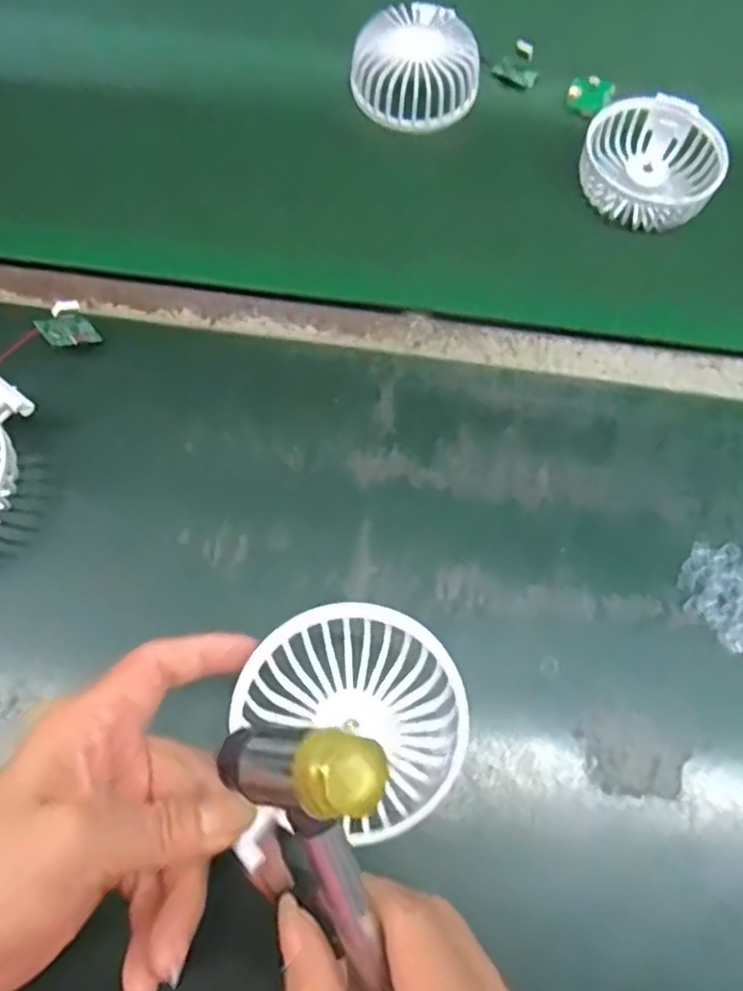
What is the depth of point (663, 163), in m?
0.471
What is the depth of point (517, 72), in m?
0.532
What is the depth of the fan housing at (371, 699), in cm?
29.3
